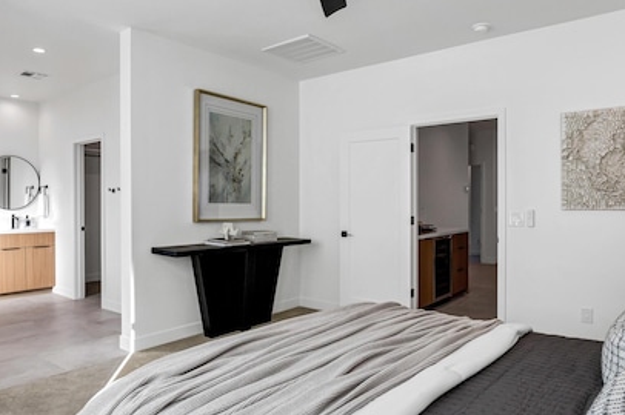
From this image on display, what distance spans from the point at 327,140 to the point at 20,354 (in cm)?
364

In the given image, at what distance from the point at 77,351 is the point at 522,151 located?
414cm

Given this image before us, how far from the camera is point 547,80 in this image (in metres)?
3.95

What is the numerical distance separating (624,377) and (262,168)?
13.8 feet

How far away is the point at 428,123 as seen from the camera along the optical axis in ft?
15.1

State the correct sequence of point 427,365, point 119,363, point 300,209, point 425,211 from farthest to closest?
1. point 425,211
2. point 300,209
3. point 119,363
4. point 427,365

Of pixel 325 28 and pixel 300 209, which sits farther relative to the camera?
pixel 300 209

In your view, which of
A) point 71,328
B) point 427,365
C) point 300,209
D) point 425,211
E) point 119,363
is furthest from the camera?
point 425,211

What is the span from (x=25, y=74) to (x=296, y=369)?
522cm

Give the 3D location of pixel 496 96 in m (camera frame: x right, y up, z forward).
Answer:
(1.61, 0.98, 4.20)

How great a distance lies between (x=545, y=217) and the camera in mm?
3951

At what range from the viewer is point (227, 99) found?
15.4ft

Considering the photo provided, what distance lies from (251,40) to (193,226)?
1799 mm

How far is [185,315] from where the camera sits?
14.0 feet

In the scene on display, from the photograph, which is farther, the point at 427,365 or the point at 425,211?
the point at 425,211

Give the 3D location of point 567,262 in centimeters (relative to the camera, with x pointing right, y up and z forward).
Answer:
(205, -44, 385)

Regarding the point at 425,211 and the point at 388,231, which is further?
the point at 425,211

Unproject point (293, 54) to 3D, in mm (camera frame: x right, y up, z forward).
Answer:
(-195, 1491, 4571)

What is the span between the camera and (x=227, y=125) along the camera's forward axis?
4718 mm

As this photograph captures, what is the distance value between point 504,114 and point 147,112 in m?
3.10

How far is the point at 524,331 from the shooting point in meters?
2.32

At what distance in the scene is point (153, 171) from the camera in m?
4.04

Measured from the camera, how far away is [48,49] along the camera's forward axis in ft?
14.4
